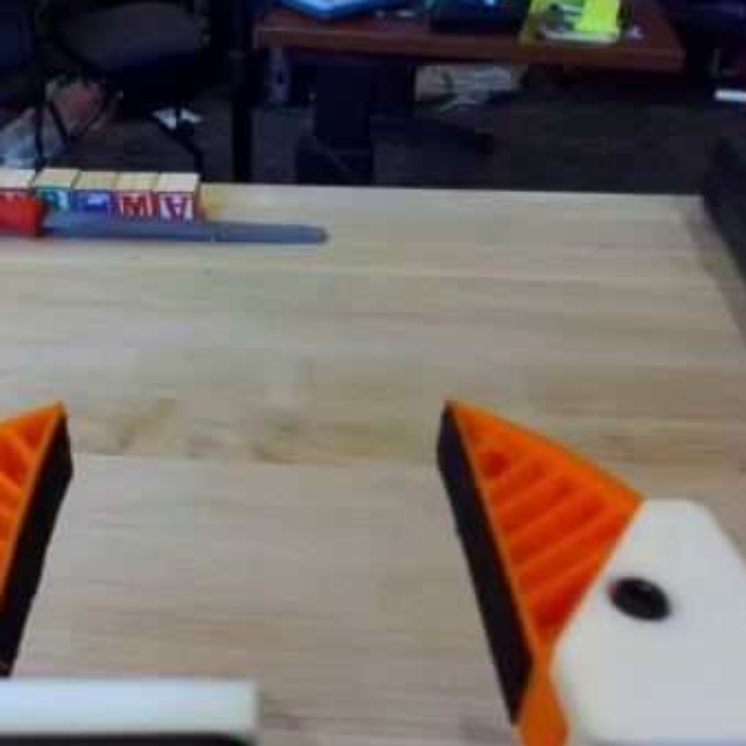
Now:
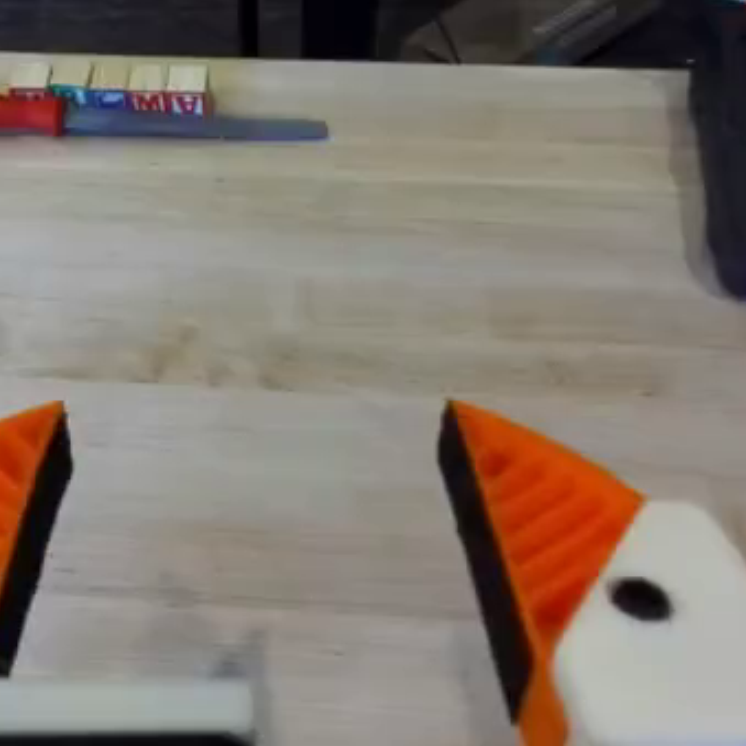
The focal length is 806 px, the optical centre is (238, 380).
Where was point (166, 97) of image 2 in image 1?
[154, 198]
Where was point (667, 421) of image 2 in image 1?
out of view
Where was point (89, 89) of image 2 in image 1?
[73, 189]
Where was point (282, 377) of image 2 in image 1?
[280, 450]
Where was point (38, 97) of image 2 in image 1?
[18, 197]
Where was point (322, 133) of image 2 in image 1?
[320, 237]
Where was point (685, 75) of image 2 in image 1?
[697, 199]
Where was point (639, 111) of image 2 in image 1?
[656, 224]
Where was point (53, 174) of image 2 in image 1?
[25, 267]
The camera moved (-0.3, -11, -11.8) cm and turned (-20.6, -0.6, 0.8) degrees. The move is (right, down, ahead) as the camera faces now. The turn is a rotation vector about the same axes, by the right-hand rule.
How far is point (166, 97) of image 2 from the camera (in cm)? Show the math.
In image 1: (154, 198)
Lens distortion: small
With the camera's turn undone = (154, 198) rotated by (20.6, 0.6, -0.8) degrees = (144, -148)
Shift in y = -148 − 97 = -245 px
Pixels from centre = -148 − 380 = -528 px
Depth = (focal length × move down − pixels from centre × move ahead) / shift = (806 × (-11) − (-528) × (-11.8)) / (-245) = (-8866 − 6230.4) / (-245) = -15096.4 / (-245) = 61.6 cm
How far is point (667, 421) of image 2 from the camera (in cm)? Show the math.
In image 1: out of view, so can't triangulate
Depth ≈ 49.4 cm
